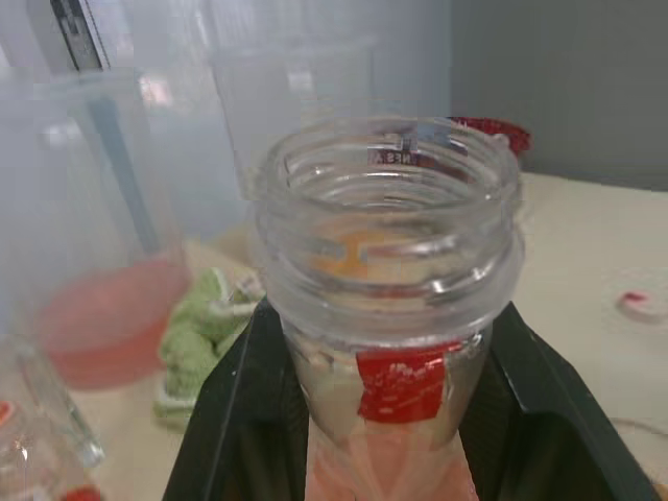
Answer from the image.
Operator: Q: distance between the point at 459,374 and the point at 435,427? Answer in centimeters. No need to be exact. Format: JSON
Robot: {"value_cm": 1}
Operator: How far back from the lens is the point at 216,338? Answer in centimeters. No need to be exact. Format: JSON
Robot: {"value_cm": 35}
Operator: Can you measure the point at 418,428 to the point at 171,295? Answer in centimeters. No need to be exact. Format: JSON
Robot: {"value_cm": 35}
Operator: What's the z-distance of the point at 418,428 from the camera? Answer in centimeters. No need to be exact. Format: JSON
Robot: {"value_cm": 6}
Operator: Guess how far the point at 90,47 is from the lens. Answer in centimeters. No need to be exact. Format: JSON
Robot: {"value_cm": 56}
